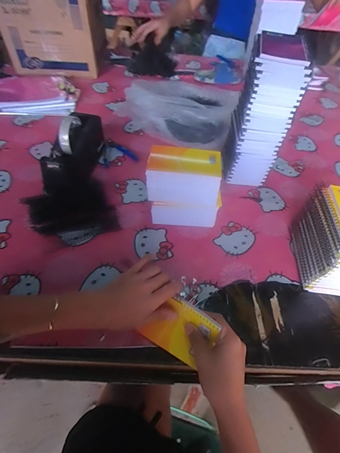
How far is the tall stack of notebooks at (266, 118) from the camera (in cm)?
58.0
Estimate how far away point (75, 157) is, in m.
0.570
